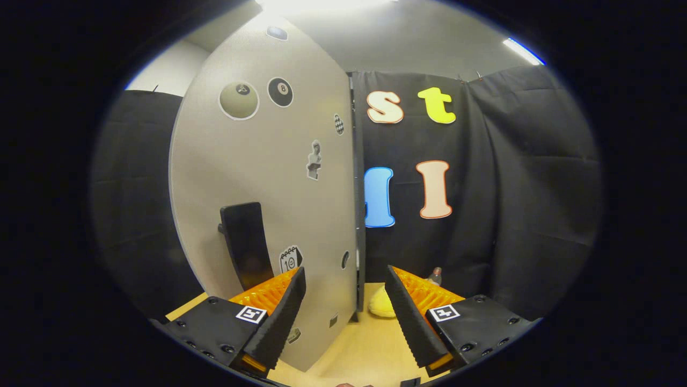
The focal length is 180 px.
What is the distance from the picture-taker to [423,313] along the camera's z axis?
7.5 cm

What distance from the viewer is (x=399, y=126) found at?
0.736 m

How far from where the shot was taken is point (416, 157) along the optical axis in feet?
2.400

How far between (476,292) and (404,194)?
0.803m

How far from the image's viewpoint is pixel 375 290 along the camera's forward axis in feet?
2.301

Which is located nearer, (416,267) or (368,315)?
(368,315)

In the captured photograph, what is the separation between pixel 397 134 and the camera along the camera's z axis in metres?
0.743

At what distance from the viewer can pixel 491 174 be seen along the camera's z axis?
620 mm

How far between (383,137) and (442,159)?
0.298 m

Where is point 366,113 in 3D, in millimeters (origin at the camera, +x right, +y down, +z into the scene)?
(93, -490, 766)

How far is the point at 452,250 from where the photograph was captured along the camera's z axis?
713 mm

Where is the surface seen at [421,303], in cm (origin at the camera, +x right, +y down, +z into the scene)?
(4.6, 7.4, 8.5)

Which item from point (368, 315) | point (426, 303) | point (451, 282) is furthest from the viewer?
point (451, 282)

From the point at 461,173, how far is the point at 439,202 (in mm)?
190

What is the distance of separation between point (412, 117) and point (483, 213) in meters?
0.626

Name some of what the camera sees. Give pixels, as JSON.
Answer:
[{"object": "bench", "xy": [355, 349]}, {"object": "door", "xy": [257, 178]}]

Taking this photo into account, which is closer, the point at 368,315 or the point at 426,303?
the point at 426,303

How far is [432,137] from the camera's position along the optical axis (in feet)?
2.312
